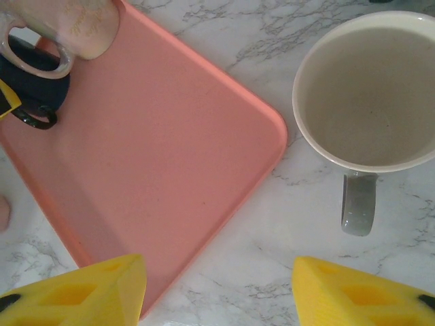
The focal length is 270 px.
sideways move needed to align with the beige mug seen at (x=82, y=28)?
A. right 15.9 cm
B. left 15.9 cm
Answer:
B
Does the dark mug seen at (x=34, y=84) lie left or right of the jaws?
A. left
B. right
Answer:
A
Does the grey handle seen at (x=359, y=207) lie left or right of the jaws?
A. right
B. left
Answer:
A
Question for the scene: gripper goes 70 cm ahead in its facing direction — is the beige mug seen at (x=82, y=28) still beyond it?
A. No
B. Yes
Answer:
A
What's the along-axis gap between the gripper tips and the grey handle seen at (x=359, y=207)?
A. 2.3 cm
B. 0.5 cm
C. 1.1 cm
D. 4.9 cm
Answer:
D
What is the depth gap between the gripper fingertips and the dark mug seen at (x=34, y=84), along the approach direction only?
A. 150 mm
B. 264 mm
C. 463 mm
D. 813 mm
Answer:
B
